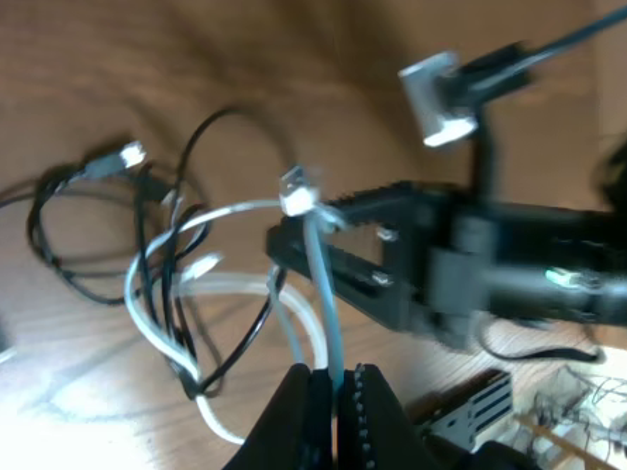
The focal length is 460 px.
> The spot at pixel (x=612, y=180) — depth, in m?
0.183
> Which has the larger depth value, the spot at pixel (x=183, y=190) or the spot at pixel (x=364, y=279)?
spot at pixel (x=183, y=190)
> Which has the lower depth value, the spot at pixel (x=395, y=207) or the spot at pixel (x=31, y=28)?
spot at pixel (x=395, y=207)
